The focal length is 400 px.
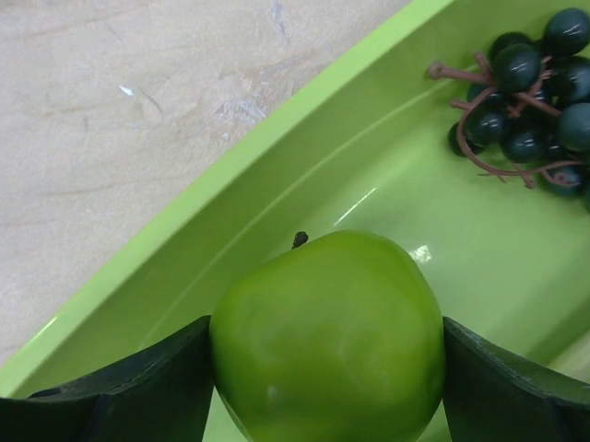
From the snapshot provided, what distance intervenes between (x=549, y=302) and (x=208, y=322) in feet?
0.522

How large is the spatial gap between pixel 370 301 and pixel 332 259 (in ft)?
0.053

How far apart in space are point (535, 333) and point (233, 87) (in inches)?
7.67

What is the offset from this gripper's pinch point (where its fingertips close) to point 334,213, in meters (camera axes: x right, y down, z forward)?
(0.008, -0.042, 0.053)

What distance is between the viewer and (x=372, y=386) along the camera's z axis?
0.099m

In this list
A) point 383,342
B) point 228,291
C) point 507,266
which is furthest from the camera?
point 507,266

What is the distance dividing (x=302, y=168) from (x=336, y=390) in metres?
0.083

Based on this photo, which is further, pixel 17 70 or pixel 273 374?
pixel 17 70

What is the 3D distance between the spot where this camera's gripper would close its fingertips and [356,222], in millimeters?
66

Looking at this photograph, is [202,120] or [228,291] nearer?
[228,291]

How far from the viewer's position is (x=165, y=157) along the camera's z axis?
0.696 feet

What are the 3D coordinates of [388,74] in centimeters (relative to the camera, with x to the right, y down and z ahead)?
(3.3, -5.1, 13.8)

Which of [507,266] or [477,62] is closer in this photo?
[477,62]

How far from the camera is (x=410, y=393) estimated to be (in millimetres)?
102

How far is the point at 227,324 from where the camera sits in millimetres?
113

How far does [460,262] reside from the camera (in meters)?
0.188

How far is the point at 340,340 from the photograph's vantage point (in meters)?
0.102

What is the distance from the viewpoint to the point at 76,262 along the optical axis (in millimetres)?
209

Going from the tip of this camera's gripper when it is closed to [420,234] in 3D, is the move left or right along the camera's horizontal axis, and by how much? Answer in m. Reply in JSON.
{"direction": "right", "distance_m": 0.050}

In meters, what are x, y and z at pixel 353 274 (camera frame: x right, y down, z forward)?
(0.016, 0.015, 0.110)

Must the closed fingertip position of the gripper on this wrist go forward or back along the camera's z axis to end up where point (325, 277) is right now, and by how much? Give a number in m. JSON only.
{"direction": "back", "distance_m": 0.035}

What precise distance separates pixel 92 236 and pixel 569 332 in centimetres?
23.8

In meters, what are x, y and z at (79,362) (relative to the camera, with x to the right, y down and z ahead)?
(-0.068, 0.045, 0.133)

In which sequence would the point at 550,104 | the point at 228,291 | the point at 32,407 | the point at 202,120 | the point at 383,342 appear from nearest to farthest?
the point at 32,407 → the point at 383,342 → the point at 228,291 → the point at 550,104 → the point at 202,120

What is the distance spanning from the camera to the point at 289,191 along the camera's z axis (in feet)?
0.524

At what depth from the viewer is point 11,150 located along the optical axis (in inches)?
8.65

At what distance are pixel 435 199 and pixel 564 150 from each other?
2.37 inches
